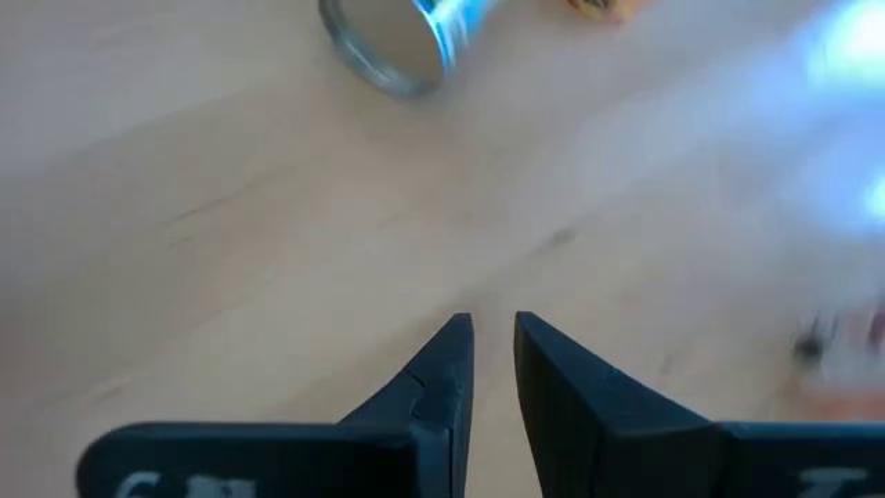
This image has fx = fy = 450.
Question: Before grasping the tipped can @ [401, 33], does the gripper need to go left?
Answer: Yep.

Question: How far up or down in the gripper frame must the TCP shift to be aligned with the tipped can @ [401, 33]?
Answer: 79 millimetres up.

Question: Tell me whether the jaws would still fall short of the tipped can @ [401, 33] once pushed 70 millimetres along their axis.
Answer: Yep.

